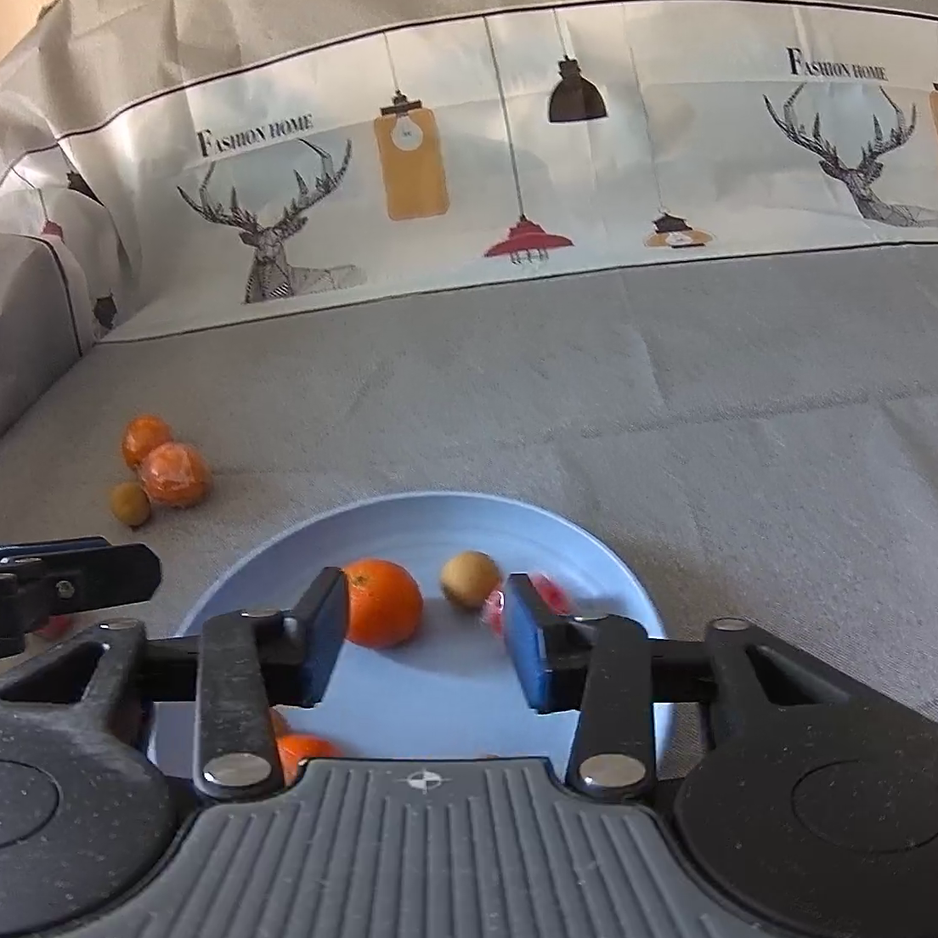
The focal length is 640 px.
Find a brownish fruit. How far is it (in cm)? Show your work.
Position in the image: (469, 579)
Opposite edges: (447, 599), (493, 560)
Apparent size = √((493 − 447)² + (599 − 560)²) = 60 px
Real size ≈ 2.5 cm
Distance from the camera = focal length × real size / apparent size = 640 × 2.5 / 60 = 26.7 cm
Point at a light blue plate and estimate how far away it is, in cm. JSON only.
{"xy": [595, 547], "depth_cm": 24.5}
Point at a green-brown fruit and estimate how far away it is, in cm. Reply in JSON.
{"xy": [129, 505], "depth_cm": 34.8}
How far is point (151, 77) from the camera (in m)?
0.549
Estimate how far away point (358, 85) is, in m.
0.548
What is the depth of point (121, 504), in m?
0.347
